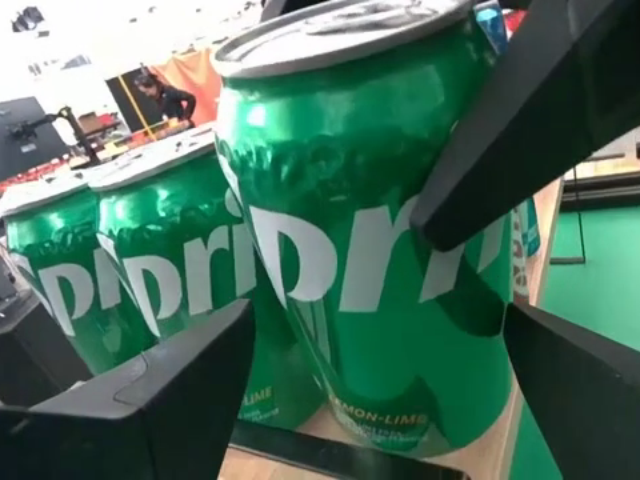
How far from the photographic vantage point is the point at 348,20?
0.261 ft

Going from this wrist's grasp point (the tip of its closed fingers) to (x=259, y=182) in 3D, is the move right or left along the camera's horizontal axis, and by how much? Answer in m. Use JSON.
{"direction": "left", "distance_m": 0.026}

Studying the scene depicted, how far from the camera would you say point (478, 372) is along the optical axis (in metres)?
0.103

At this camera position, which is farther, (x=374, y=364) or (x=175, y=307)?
(x=175, y=307)

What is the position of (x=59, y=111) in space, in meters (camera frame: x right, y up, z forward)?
(-1.712, 0.847, 2.914)

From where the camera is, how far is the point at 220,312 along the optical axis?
0.320 feet

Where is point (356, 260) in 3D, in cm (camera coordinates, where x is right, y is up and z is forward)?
(0.7, -0.4, 8.0)

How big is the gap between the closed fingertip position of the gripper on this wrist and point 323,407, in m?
0.095

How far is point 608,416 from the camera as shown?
0.224 feet

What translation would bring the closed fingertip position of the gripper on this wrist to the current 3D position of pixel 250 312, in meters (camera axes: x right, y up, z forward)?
(-0.032, 0.003, -0.006)

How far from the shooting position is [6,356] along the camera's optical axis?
1823 mm

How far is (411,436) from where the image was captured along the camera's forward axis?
0.365ft

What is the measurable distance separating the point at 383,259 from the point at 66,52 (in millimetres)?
5675

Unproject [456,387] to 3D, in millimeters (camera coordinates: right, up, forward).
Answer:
(33, -35, 102)

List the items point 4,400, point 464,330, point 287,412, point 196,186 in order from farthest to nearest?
point 4,400 → point 287,412 → point 196,186 → point 464,330

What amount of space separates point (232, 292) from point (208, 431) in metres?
0.073

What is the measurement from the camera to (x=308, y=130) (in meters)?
0.070

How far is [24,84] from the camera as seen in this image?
4.549 m

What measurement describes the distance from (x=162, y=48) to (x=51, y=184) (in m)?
5.498

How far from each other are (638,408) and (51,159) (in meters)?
3.411

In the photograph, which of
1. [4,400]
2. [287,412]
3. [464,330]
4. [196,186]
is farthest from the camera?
[4,400]

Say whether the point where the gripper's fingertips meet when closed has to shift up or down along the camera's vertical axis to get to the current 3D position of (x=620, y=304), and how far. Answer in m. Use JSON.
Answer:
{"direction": "down", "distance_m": 0.040}

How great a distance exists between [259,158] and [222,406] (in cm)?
4.8

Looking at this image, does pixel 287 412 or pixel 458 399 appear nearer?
pixel 458 399

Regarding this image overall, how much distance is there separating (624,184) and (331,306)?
0.620 meters

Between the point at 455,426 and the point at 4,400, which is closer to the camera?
the point at 455,426

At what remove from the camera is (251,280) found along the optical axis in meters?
0.152
